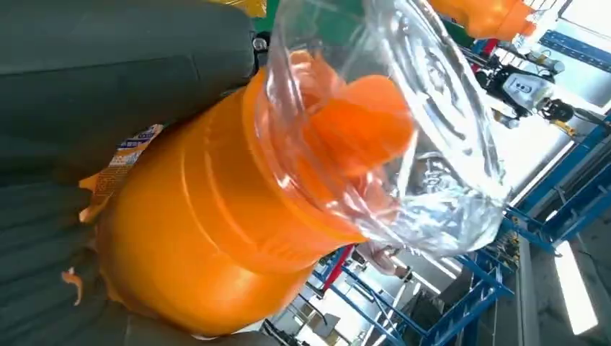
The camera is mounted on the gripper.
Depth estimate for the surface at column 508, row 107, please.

269.3cm

